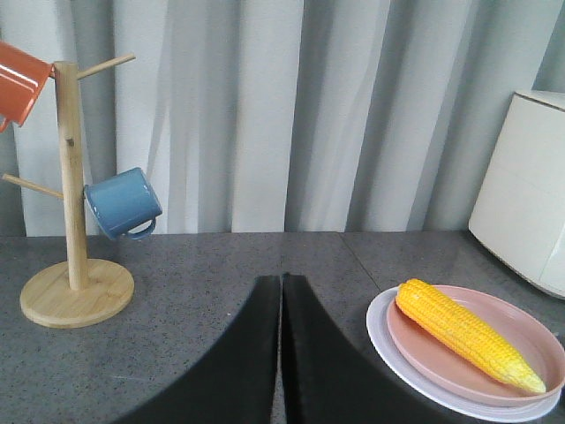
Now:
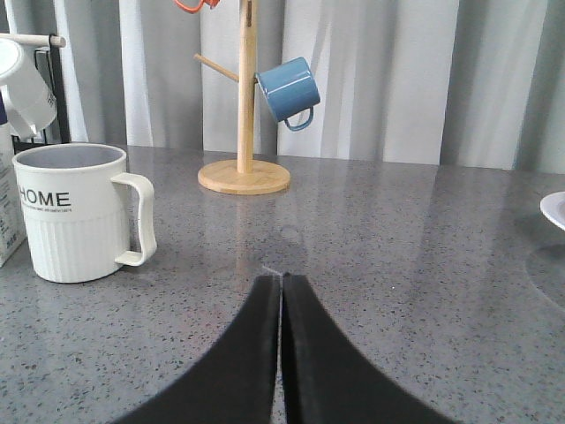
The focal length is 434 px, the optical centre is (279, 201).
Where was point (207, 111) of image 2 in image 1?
[26, 194]
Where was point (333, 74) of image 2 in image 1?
[175, 156]
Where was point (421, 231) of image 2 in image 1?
hidden
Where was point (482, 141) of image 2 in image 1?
[320, 209]
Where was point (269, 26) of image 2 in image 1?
[98, 98]
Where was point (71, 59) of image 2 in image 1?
out of view
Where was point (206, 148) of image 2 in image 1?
[30, 234]
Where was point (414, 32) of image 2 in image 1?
[255, 117]
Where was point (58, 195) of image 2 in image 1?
out of view
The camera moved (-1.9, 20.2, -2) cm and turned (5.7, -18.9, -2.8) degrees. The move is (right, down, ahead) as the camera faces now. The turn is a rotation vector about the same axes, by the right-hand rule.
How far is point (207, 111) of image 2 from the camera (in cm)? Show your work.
Same point in image 1: (26, 194)
Lens distortion: small
Without the rotation = (26, 194) rotated by (-5.7, 18.9, 2.8) degrees = (191, 228)
Parallax in y = 228 − 111 = 117 px
Pixels from centre = 228 − 201 = 27 px
Depth = (focal length × move down − pixels from centre × move ahead) ÷ parallax = (434 × 20.2 − 27 × (-2)) ÷ 117 = (8766.8 − (-54)) ÷ 117 = 8820.8 ÷ 117 = 75.4 cm
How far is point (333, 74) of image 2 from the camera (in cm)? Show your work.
Same point in image 1: (175, 156)
Lens distortion: small
Without the rotation = (175, 156) rotated by (-5.7, 18.9, 2.8) degrees = (322, 199)
Parallax in y = 199 − 74 = 125 px
Pixels from centre = 199 − 201 = -2 px
Depth = (focal length × move down − pixels from centre × move ahead) ÷ parallax = (434 × 20.2 − (-2) × (-2)) ÷ 125 = (8766.8 − 4) ÷ 125 = 8762.8 ÷ 125 = 70.1 cm
